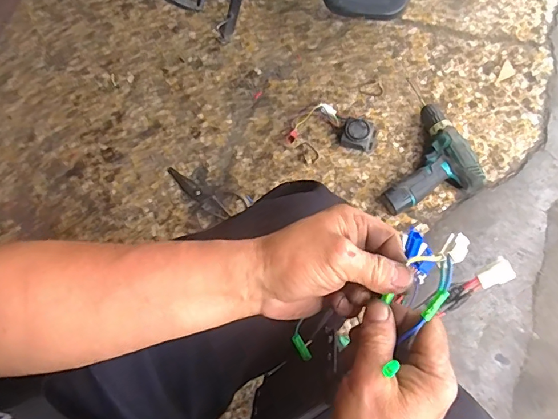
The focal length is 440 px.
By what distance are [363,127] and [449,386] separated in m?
0.65

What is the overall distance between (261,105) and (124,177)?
0.31 metres

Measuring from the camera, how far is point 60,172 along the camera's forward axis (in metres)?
0.91

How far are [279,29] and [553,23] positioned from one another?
23.23 inches

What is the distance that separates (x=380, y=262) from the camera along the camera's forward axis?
0.994ft

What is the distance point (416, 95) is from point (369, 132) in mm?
144

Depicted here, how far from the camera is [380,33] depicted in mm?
956

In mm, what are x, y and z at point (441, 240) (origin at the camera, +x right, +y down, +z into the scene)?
(305, 57, 821)

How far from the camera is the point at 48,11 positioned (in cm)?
102.5

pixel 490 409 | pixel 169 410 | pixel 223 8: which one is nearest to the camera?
pixel 169 410

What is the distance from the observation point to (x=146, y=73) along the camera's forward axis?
966 millimetres

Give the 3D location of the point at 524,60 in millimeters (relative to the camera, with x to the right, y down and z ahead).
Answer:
(518, -314, 913)

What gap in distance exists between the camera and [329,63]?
0.94m

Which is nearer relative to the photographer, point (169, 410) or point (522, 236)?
point (169, 410)

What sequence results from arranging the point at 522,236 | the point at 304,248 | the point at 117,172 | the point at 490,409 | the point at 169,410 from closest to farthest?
the point at 304,248 < the point at 169,410 < the point at 490,409 < the point at 522,236 < the point at 117,172

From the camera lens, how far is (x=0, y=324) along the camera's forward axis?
29.4 centimetres

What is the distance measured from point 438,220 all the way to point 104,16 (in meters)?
0.85

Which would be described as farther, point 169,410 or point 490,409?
point 490,409

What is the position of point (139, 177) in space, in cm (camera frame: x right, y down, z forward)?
(-27.7, -6.5, 89.6)

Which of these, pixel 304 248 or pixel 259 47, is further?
pixel 259 47

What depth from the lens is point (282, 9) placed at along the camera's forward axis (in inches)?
39.09

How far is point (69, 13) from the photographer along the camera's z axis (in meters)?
1.01

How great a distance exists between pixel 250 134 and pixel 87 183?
1.112 feet
